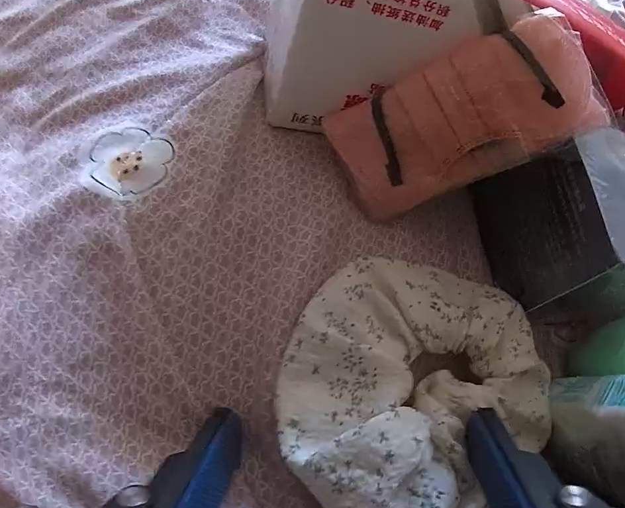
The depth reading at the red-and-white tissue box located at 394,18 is 10.9 cm.
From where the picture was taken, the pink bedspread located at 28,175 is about 11.6 cm away.
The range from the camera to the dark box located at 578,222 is 11.2 cm.
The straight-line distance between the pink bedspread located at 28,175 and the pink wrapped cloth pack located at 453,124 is 14.4 cm.
